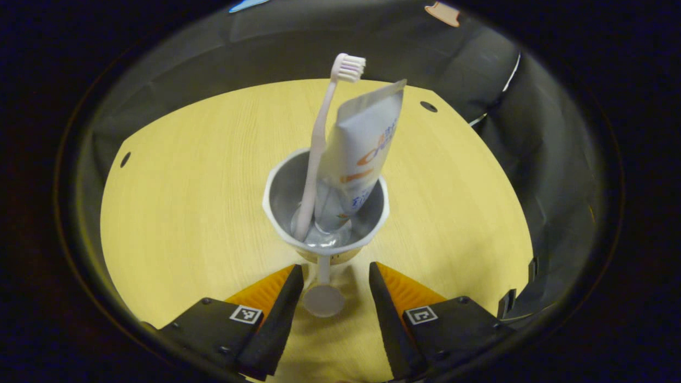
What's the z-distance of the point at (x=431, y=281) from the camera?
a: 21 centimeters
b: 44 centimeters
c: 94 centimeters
a
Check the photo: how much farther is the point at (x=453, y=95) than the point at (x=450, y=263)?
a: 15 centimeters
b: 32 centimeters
b
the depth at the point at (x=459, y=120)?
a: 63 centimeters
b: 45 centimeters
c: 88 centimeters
b
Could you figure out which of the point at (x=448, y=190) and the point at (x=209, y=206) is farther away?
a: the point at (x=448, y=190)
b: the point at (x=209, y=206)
a
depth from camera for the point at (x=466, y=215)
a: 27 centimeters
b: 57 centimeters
a
